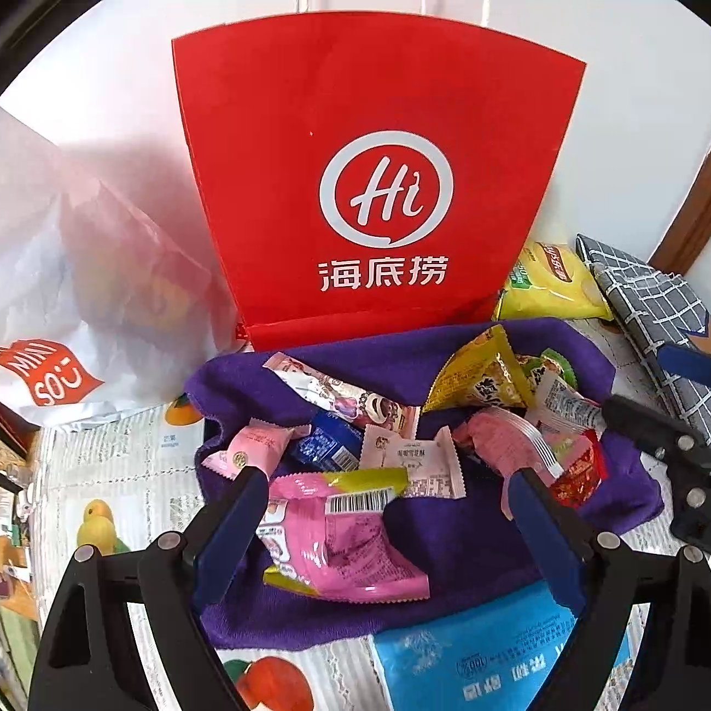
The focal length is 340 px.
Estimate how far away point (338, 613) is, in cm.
16.9
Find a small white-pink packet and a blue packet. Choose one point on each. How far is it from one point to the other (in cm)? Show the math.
Small white-pink packet: pixel (422, 465), depth ≈ 22.5 cm
Blue packet: pixel (482, 651), depth ≈ 12.7 cm
Gap in the image plane ≈ 8.6 cm
Depth gap = 22.5 - 12.7 = 9.8 cm
Straight-line distance = sqrt(gap in the image plane^2 + depth gap^2) = sqrt(8.6^2 + 9.8^2) = 13.0 cm
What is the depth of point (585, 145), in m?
0.26
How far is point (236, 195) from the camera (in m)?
0.16
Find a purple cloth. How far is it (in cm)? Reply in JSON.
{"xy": [438, 580], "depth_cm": 19.7}
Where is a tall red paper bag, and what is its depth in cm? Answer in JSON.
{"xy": [378, 208], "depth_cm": 19.1}
